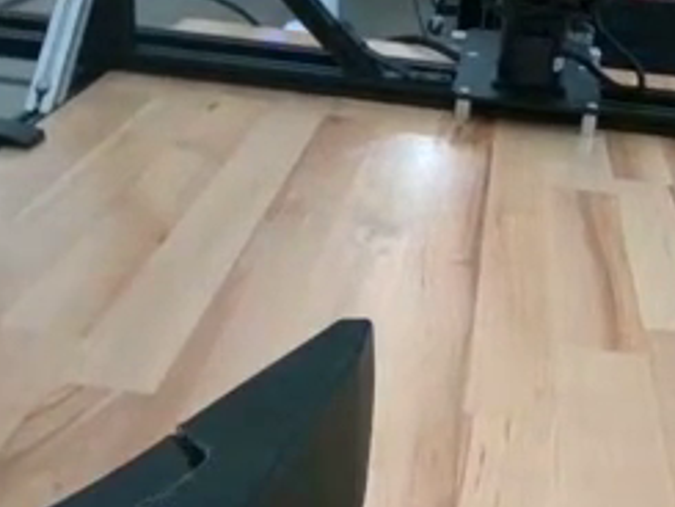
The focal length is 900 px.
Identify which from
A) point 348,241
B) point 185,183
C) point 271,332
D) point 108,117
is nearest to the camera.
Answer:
point 271,332

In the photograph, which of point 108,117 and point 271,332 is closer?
point 271,332

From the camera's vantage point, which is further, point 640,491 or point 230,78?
point 230,78

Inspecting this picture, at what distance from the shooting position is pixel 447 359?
1.473ft

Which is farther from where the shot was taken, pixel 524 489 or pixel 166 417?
pixel 166 417

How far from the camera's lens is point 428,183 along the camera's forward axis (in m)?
0.625

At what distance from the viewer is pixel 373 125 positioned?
2.356ft

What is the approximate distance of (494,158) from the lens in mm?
670

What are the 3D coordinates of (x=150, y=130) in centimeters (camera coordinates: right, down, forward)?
(-13.6, -9.2, 68.4)

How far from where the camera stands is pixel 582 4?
27.39 inches

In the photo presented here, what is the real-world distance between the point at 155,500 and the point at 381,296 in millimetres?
434

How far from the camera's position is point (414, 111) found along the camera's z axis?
2.457 feet

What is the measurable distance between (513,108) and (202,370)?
402 mm

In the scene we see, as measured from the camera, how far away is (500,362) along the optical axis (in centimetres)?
44.7

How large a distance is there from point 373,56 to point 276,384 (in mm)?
710

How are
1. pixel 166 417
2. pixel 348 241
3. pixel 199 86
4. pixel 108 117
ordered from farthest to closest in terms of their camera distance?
pixel 199 86, pixel 108 117, pixel 348 241, pixel 166 417

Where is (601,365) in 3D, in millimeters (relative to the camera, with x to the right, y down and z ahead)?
(136, 58, 447)

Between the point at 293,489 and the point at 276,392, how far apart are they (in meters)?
0.012

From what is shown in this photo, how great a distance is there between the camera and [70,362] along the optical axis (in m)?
0.440

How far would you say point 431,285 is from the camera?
0.508 metres

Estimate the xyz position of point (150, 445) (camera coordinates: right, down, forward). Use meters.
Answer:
(-0.076, 0.079, 0.392)

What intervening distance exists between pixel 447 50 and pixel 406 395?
50.3 cm

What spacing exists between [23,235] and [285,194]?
0.158m
